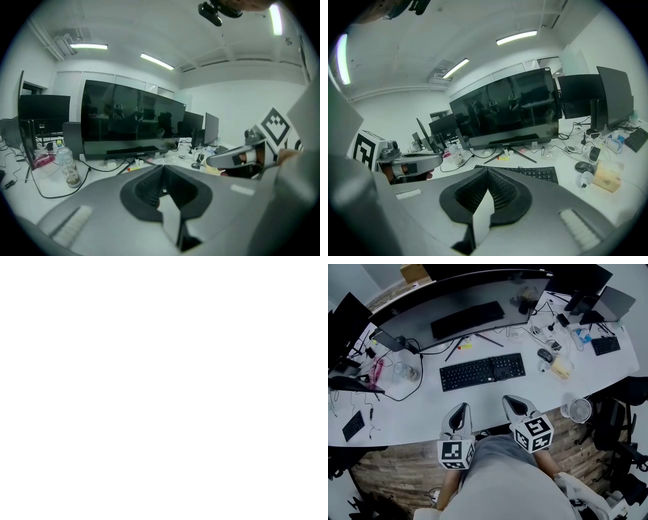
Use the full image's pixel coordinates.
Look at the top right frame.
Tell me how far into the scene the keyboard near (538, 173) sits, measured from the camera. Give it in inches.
10.5 in
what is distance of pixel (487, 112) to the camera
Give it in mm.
416 mm
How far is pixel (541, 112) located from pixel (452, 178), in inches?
16.3 in
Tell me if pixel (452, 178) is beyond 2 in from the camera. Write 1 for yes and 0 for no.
1
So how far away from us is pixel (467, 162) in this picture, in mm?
556 mm
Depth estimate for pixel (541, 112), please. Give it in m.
0.321 m
